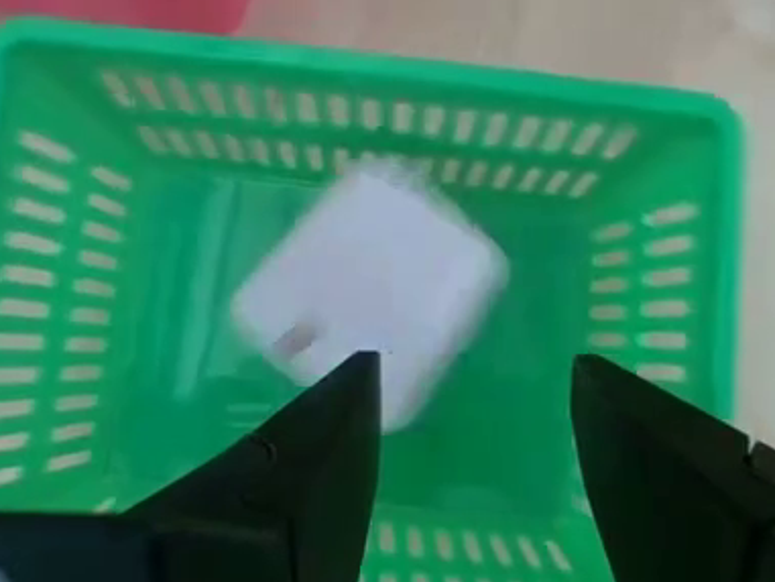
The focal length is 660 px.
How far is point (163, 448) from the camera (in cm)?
17.2
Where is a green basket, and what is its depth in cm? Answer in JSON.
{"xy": [163, 141], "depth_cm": 16.4}
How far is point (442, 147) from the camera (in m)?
0.153
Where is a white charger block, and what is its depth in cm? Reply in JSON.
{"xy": [381, 277], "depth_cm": 14.8}
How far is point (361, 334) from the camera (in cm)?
14.5
